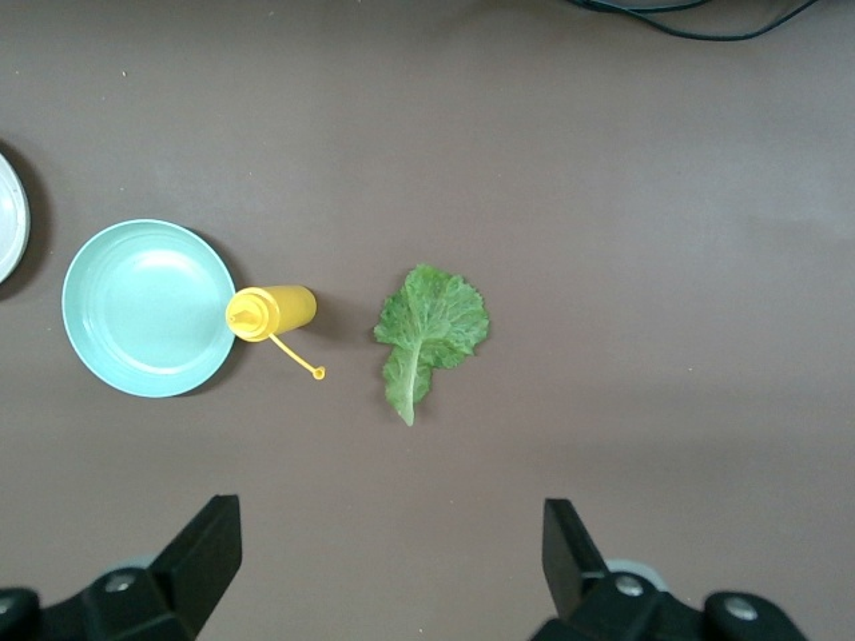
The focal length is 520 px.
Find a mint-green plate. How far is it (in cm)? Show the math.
Position in the image: (150, 290)
Opposite edges: (146, 395), (150, 220)
Size in the image = √((150 − 146)² + (395 − 220)²) = 175 px
True size ≈ 19.7 cm
Depth = focal length × true size ÷ size in the image = 520 × 19.7 ÷ 175 = 58.5 cm
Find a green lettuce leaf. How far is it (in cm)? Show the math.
Position in the image: (434, 321)
Opposite edges: (385, 378), (467, 283)
Size in the image = √((467 − 385)² + (378 − 283)²) = 125 px
True size ≈ 14.0 cm
Depth = focal length × true size ÷ size in the image = 520 × 14.0 ÷ 125 = 58.2 cm
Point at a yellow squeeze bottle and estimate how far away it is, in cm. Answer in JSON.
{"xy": [259, 313], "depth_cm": 43.8}
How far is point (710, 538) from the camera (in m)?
0.605
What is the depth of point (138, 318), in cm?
59.0
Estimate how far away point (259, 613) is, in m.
0.630
